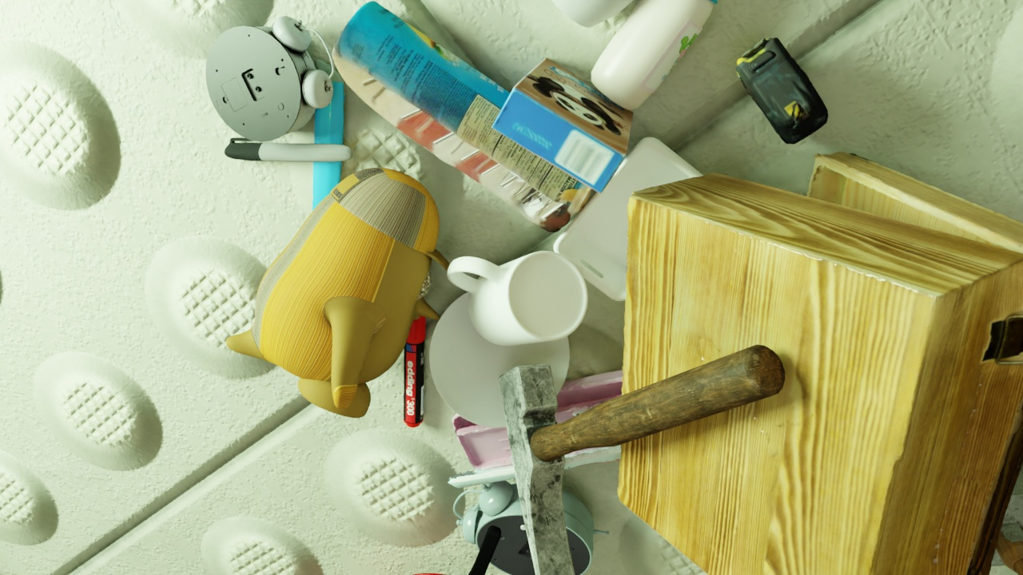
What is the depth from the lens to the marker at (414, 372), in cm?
74.2
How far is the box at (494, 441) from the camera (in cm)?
70.9
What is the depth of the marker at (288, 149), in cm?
66.1
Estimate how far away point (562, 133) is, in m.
0.528
